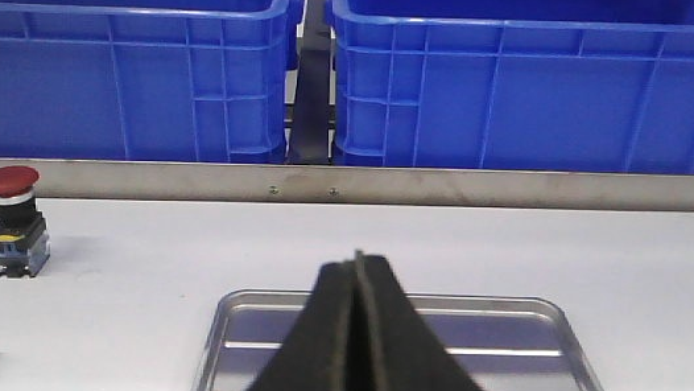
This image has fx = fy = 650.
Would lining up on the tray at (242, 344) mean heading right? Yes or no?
No
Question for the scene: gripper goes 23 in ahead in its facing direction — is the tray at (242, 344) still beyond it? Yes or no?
No
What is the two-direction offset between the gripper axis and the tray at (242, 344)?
Left: 2.7 in, down: 8.0 in
